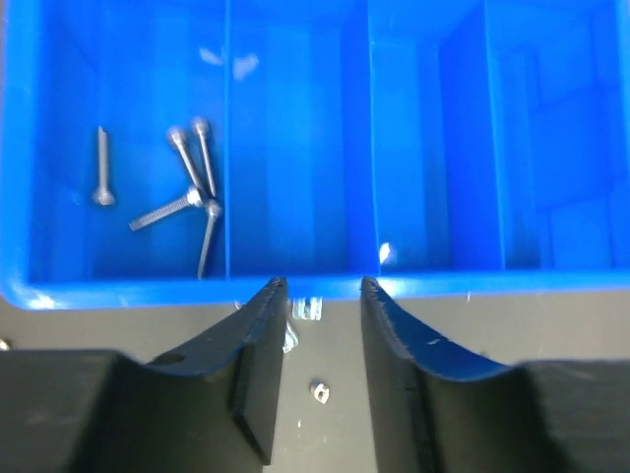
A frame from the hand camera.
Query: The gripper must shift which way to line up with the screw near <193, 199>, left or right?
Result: Left for the screw near <193, 199>.
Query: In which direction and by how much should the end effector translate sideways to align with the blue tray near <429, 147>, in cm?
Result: Around 8.1 centimeters right.
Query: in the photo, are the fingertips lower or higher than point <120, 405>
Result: In the photo, the fingertips appear higher than point <120, 405>.
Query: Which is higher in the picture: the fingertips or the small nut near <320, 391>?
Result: The fingertips are higher in the picture.
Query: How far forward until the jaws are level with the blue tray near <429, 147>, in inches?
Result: The blue tray near <429, 147>: 6.3 inches.
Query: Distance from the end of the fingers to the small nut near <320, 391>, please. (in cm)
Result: 14.2 centimeters from the fingertips.
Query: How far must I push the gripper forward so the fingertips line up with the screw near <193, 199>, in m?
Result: The screw near <193, 199> is 0.089 meters ahead.
